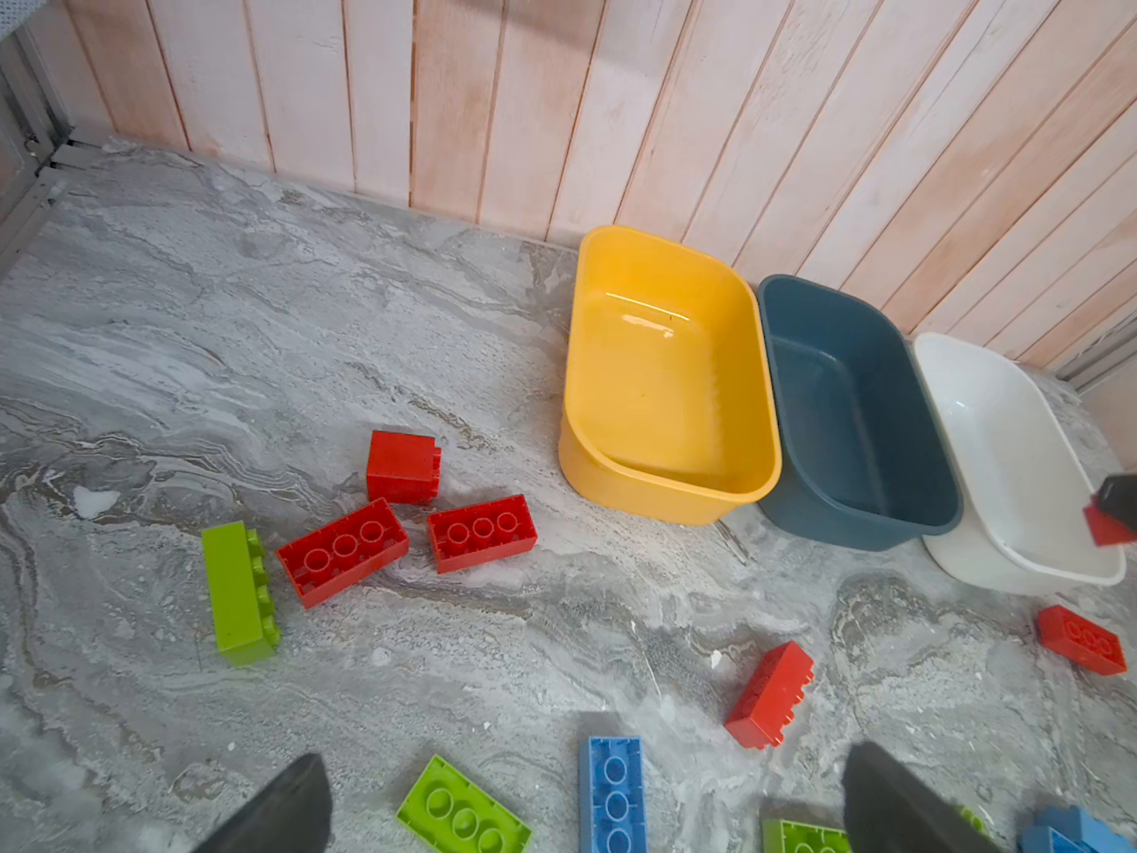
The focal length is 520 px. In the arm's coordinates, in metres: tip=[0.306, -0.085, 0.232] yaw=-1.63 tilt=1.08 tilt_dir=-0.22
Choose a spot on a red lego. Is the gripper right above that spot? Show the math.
Red lego: at (759, 719)
Spot straight below the gripper: (468, 819)
Error right in the image: about 0.165 m
Error up in the image: about 0.049 m
Image right, in the arm's axes = (cos(yaw), sin(yaw)) = (cos(-1.63), sin(-1.63)) = (-0.059, -0.998)
Image up, in the arm's axes = (-sin(yaw), cos(yaw)) = (0.998, -0.059)
Move = error right * image right + error up * image up = 0.165 * (-0.059, -0.998) + 0.049 * (0.998, -0.059) = (0.039, -0.168) m
Goal = tip + move = (0.306, -0.085) + (0.039, -0.168) = (0.345, -0.253) m
Distance to move = sqrt(0.039^2 + (-0.168)^2) = 0.172 m
Lined up (within 0.02 m)? 0.172 >= 0.02, so no
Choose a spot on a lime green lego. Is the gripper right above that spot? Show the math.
Lime green lego: at (247, 634)
Spot straight below the gripper: (468, 819)
Error right in the image: about -0.118 m
Error up in the image: about 0.071 m
Image right, in the arm's axes = (cos(yaw), sin(yaw)) = (cos(-1.63), sin(-1.63)) = (-0.059, -0.998)
Image up, in the arm's axes = (-sin(yaw), cos(yaw)) = (0.998, -0.059)
Move = error right * image right + error up * image up = -0.118 * (-0.059, -0.998) + 0.071 * (0.998, -0.059) = (0.078, 0.114) m
Goal = tip + move = (0.306, -0.085) + (0.078, 0.114) = (0.384, 0.029) m
Distance to move = sqrt(0.078^2 + 0.114^2) = 0.138 m
Lined up (within 0.02 m)? 0.138 >= 0.02, so no
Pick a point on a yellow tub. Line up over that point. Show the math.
Yellow tub: at (672, 450)
Spot straight below the gripper: (468, 819)
Error right in the image: about 0.136 m
Error up in the image: about 0.242 m
Image right, in the arm's axes = (cos(yaw), sin(yaw)) = (cos(-1.63), sin(-1.63)) = (-0.059, -0.998)
Image up, in the arm's axes = (-sin(yaw), cos(yaw)) = (0.998, -0.059)
Move = error right * image right + error up * image up = 0.136 * (-0.059, -0.998) + 0.242 * (0.998, -0.059) = (0.233, -0.150) m
Goal = tip + move = (0.306, -0.085) + (0.233, -0.150) = (0.539, -0.235) m
Distance to move = sqrt(0.233^2 + (-0.150)^2) = 0.277 m
Lined up before moving (within 0.02 m)? 0.277 >= 0.02, so no
